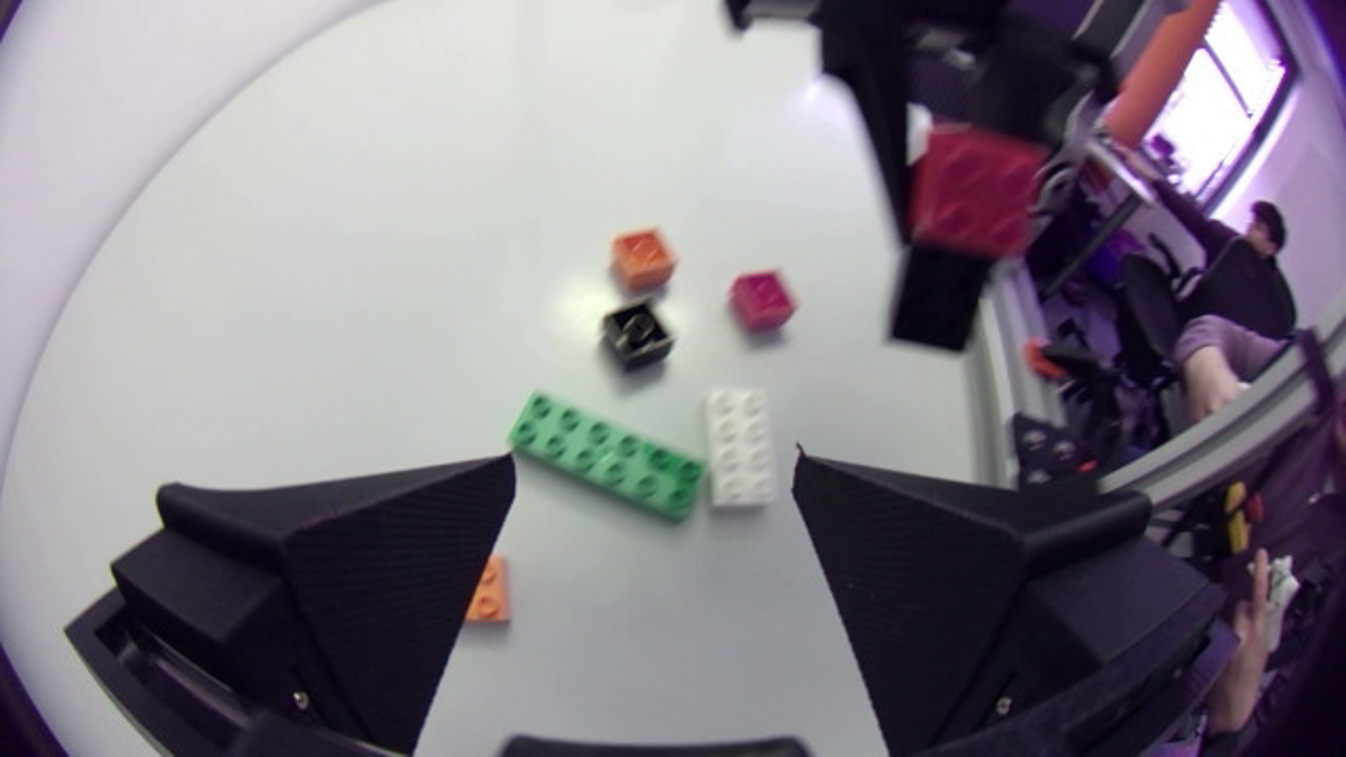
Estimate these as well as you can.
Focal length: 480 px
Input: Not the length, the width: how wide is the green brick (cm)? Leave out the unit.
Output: 3.3
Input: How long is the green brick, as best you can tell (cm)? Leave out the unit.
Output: 10.1
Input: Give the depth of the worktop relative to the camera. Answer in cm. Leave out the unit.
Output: 29.5
